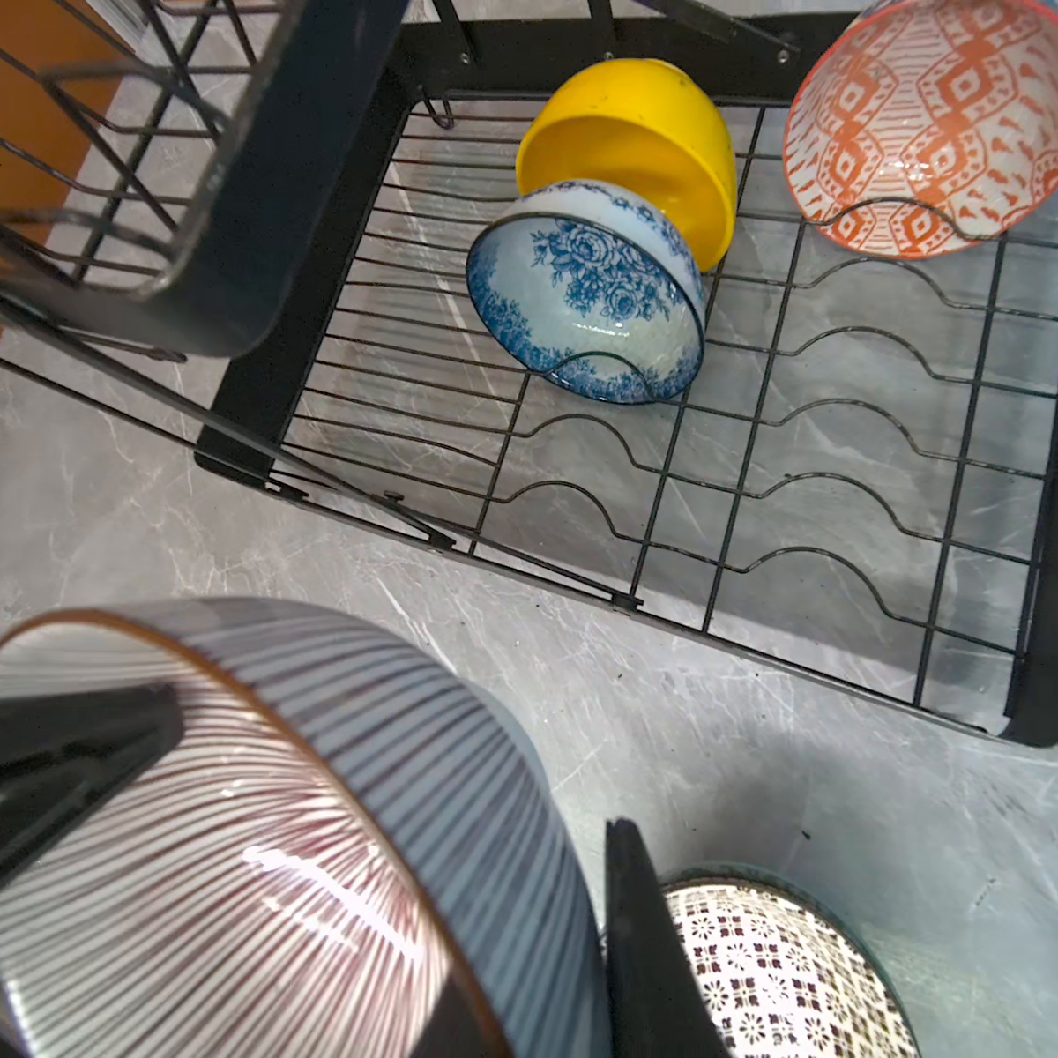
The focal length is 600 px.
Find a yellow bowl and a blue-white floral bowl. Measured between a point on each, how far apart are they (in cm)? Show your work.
Yellow bowl: at (627, 126), depth ≈ 24.8 cm
Blue-white floral bowl: at (579, 270), depth ≈ 31.4 cm
Difference in the image plane ≈ 3.7 cm
Depth difference = 31.4 - 24.8 = 6.6 cm
Straight-line distance = √(difference in the image plane² + depth difference²) = √(3.7² + 6.6²) = 7.6 cm
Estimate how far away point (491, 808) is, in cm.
6.9
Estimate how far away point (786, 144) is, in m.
0.279
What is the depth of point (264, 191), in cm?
9.6
